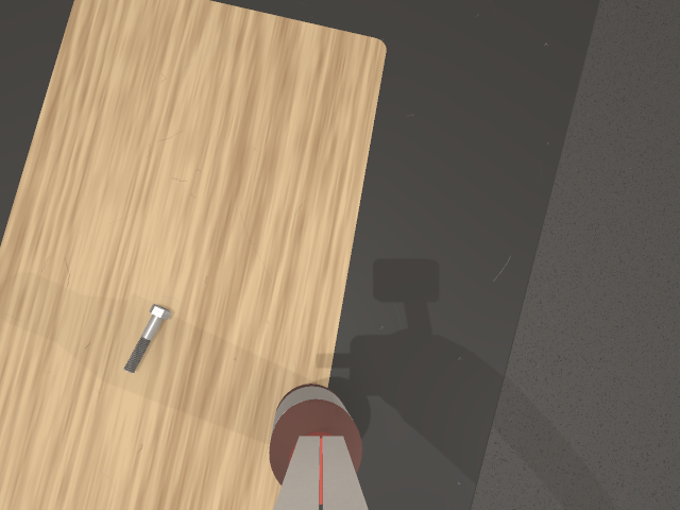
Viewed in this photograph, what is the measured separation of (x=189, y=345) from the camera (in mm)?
334

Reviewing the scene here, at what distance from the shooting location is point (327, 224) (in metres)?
0.357

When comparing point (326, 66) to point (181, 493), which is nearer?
point (181, 493)

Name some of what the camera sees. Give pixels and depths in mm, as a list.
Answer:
- bolt [147, 336]: 322 mm
- bottle [310, 420]: 246 mm

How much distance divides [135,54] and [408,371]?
1.062ft

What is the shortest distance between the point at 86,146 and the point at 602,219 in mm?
1147

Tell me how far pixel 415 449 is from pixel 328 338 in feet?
0.341

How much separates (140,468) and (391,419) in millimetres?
179

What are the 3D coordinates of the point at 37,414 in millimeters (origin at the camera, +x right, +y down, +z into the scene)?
(-208, 110, 317)

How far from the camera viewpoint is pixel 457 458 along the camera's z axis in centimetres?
34.2

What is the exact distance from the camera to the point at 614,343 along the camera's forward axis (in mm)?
1089

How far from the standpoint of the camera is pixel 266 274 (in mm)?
347

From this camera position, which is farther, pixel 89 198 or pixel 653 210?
pixel 653 210

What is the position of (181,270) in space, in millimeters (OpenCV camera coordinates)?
(-117, 11, 341)

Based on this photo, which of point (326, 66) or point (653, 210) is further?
point (653, 210)

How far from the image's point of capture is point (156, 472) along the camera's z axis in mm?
319

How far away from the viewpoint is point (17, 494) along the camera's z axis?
30.9 centimetres

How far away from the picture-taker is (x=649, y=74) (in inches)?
47.46
